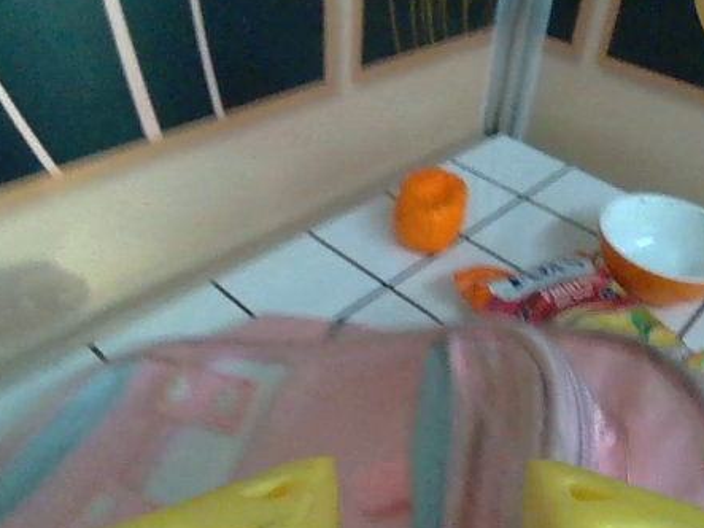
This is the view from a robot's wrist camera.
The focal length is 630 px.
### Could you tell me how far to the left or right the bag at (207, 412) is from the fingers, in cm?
left 13.7

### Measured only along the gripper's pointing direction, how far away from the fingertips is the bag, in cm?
24.5

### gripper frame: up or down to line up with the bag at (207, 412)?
down

